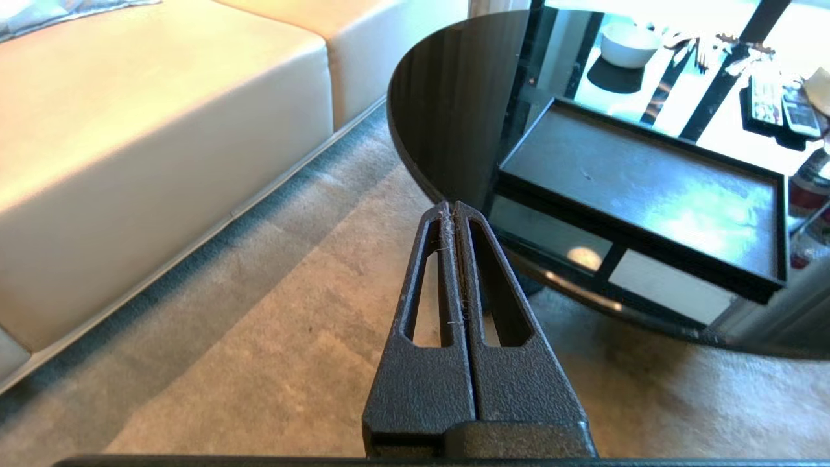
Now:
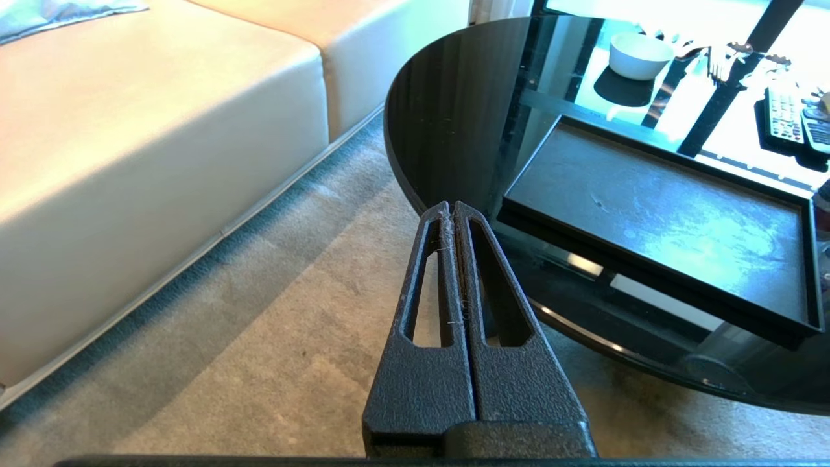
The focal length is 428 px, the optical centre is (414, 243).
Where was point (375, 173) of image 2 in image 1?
[378, 162]
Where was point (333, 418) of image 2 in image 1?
[338, 388]
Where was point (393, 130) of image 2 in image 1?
[397, 116]
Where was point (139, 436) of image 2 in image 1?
[155, 404]
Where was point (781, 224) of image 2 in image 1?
[757, 196]
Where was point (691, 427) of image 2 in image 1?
[679, 397]
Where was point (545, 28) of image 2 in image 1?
[545, 21]
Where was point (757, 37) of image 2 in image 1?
[751, 30]
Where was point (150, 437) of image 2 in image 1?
[165, 405]
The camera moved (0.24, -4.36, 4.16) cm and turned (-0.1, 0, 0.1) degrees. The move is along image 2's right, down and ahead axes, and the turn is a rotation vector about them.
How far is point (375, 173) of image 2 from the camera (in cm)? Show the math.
In image 1: (378, 162)
Lens distortion: small
Without the rotation = (378, 162) rotated by (0.1, 0, -0.1) degrees = (378, 161)
Disparity in y = 161 − 173 = -12 px
Pixels from centre = 161 − 243 = -82 px
Depth = (focal length × move down − pixels from centre × move ahead) ÷ disparity = (428 × (-4.36) − (-82) × 4.16) ÷ (-12) = (-1866.08 − (-341.12)) ÷ (-12) = -1524.96 ÷ (-12) = 127.1 cm
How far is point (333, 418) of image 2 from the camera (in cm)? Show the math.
In image 1: (338, 388)
Lens distortion: small
Without the rotation = (338, 388) rotated by (0.1, 0, -0.1) degrees = (338, 387)
Disparity in y = 387 − 418 = -31 px
Pixels from centre = 387 − 243 = 144 px
Depth = (focal length × move down − pixels from centre × move ahead) ÷ disparity = (428 × (-4.36) − 144 × 4.16) ÷ (-31) = (-1866.08 − 599.04) ÷ (-31) = -2465.12 ÷ (-31) = 79.5 cm
